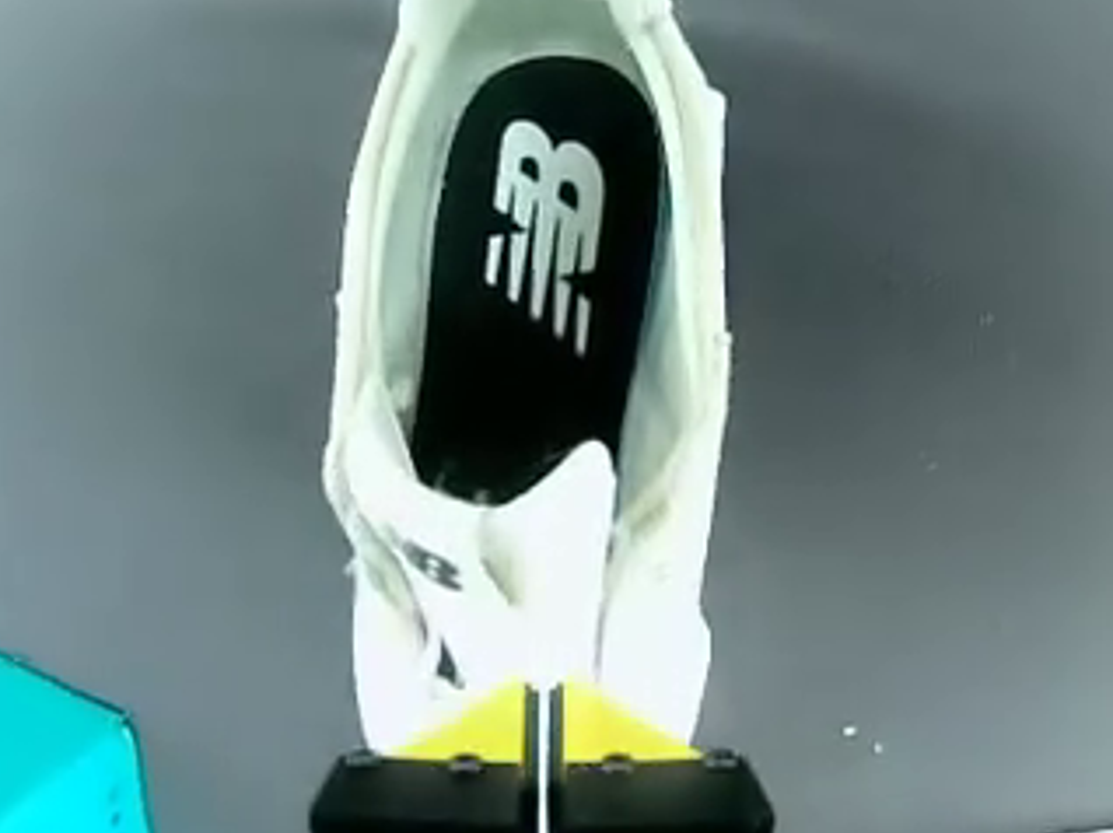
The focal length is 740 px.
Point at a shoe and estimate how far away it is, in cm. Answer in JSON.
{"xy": [530, 383], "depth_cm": 19.5}
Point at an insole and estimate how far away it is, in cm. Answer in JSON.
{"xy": [554, 194], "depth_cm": 18.5}
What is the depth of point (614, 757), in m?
0.090
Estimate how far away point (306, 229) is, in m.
0.238
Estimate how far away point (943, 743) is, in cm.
22.8
